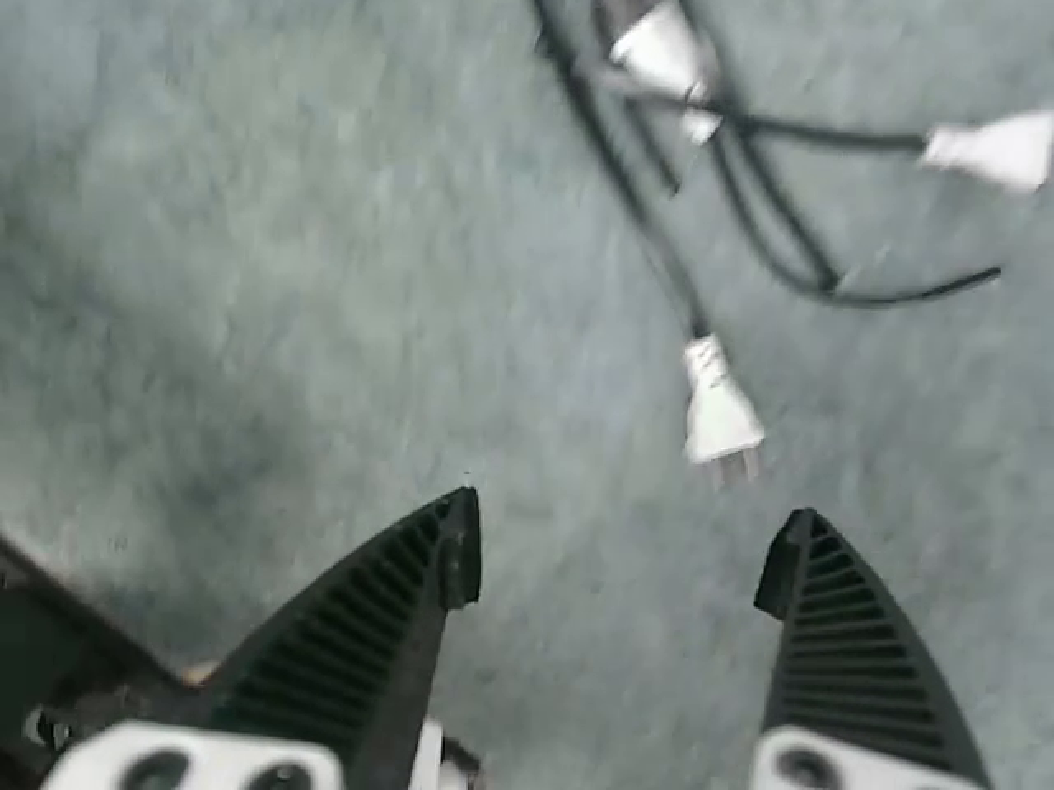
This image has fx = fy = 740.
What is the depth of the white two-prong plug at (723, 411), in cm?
26.6
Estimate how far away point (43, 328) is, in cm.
23.4
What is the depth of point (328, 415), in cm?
24.6
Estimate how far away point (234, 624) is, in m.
0.259
